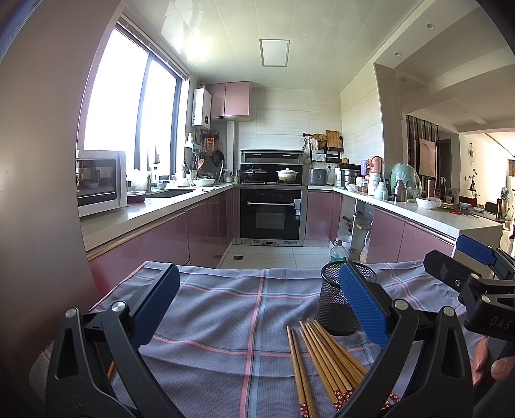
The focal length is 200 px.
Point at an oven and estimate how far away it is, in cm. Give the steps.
Pixel: (272, 212)
Edges: (235, 213), (305, 216)
Apparent size = sqrt((305 - 235)**2 + (216 - 213)**2) = 70 px
Physical size ~ 88.3 cm
Depth = focal length * physical size / apparent size = 200 * 88.3 / 70 = 252.3 cm
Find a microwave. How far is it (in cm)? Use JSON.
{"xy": [99, 170], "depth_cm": 57.5}
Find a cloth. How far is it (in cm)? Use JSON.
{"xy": [217, 351], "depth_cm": 21.9}
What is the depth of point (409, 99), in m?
2.10
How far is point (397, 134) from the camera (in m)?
1.53
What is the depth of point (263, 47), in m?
1.58
